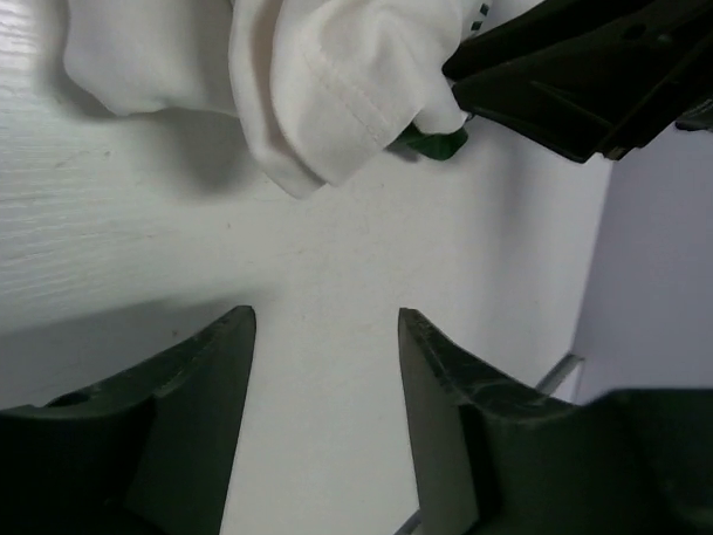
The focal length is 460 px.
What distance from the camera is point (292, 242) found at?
0.683 feet

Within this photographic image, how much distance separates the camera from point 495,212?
37.8 centimetres

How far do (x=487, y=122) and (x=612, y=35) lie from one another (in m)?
0.126

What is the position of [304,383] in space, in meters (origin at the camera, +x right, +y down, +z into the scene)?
(-0.027, 0.061, 0.241)

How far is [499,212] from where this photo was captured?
0.385 metres

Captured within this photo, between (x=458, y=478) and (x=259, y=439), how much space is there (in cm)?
17.7

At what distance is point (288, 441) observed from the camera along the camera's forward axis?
9.52 inches

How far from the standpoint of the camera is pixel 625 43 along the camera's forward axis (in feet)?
0.665

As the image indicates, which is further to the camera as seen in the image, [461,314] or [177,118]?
[461,314]

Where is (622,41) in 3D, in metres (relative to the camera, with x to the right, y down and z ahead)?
(0.116, -0.099, 0.202)

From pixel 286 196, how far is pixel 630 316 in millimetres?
718

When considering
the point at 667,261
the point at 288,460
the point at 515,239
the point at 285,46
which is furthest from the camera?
the point at 667,261

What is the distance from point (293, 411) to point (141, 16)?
0.624 feet

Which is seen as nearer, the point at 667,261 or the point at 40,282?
the point at 40,282

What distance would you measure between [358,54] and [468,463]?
0.108 meters

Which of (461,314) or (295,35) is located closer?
(295,35)

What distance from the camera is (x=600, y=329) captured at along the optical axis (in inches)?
30.27

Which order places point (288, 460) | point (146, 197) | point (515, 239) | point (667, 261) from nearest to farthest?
point (146, 197) → point (288, 460) → point (515, 239) → point (667, 261)

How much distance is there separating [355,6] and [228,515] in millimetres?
224

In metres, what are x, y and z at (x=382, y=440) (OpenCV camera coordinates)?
(0.018, 0.122, 0.325)

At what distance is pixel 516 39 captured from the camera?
0.785ft

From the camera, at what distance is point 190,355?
0.325 ft

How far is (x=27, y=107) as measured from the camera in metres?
0.118
